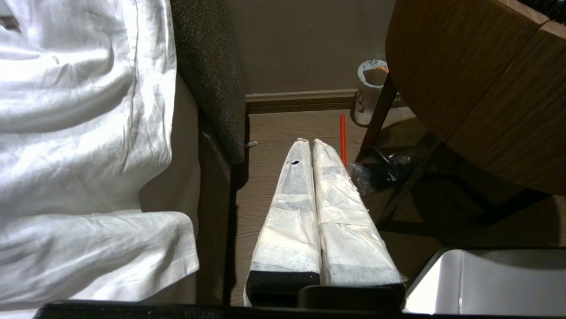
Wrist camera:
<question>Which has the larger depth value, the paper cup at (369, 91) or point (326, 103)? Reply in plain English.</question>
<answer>Point (326, 103) is the farther one.</answer>
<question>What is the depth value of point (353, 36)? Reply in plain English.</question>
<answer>70.7cm.</answer>
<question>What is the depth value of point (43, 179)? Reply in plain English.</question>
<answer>Looks like 17.1cm.</answer>
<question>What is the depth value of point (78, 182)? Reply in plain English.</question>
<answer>Point (78, 182) sits about 19.2cm away.</answer>
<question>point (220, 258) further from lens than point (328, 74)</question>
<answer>no</answer>
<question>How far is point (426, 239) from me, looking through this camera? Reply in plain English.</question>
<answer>About 75.0cm from the camera.</answer>
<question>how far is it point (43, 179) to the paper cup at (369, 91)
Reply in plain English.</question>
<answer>Estimated: 72.0cm.</answer>
